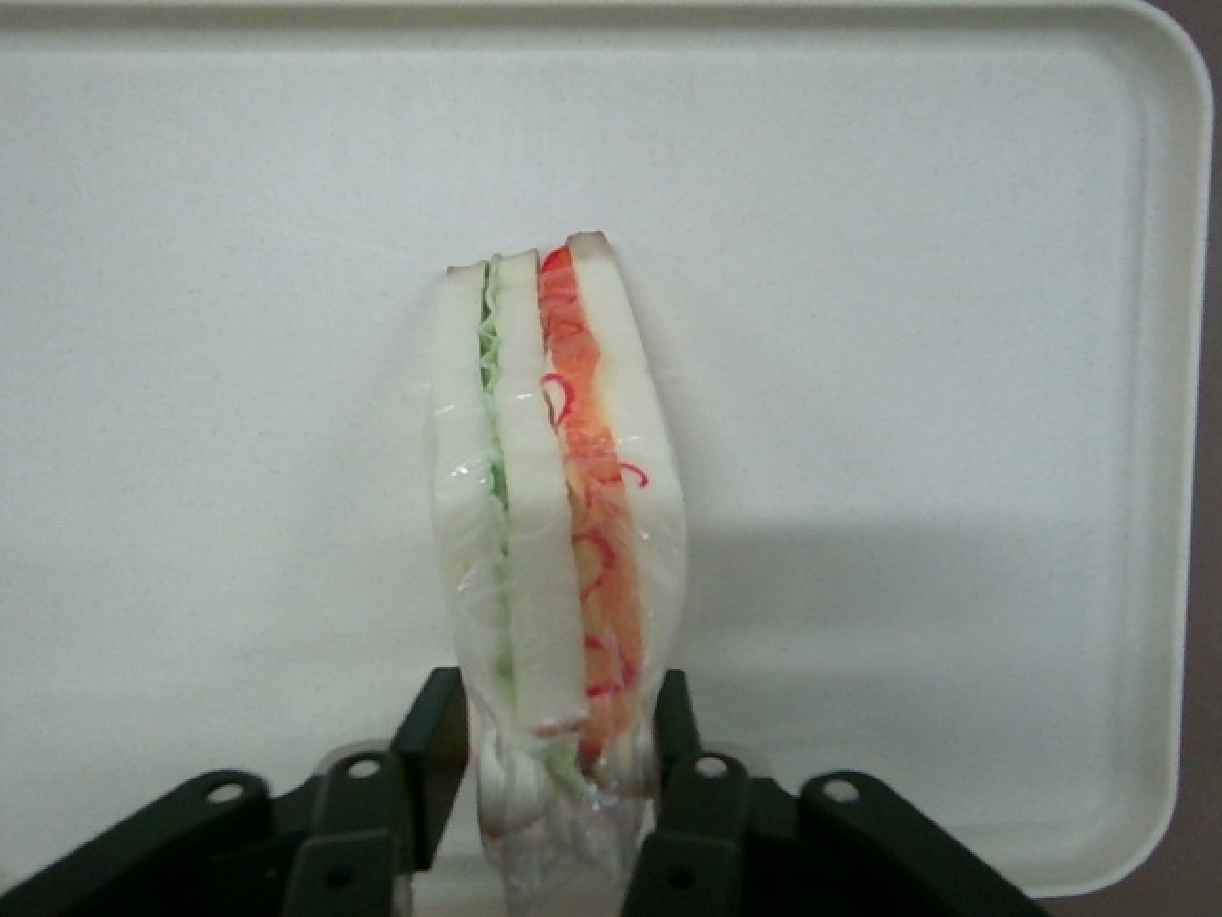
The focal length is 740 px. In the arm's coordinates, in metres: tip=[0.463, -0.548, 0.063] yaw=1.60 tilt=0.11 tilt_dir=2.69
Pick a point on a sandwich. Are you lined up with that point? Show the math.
Sandwich: pixel (554, 514)
Going straight down, the gripper lands at: (561, 705)
Gap right in the picture ≈ -0.001 m
Gap up in the picture ≈ 0.046 m
Picture right, in the arm's axes = (cos(yaw), sin(yaw)) = (cos(1.60), sin(1.60)) = (-0.029, 1.000)
Picture up, in the arm's axes = (-sin(yaw), cos(yaw)) = (-1.000, -0.029)
Move = gap right * picture right + gap up * picture up = -0.001 * (-0.029, 1.000) + 0.046 * (-1.000, -0.029) = (-0.046, -0.002) m
Goal = tip + move = (0.463, -0.548) + (-0.046, -0.002) = (0.417, -0.550) m
Length of the move = sqrt((-0.046)^2 + (-0.002)^2) = 0.046 m
Lined up (within 0.02 m)? 0.046 >= 0.02, so no
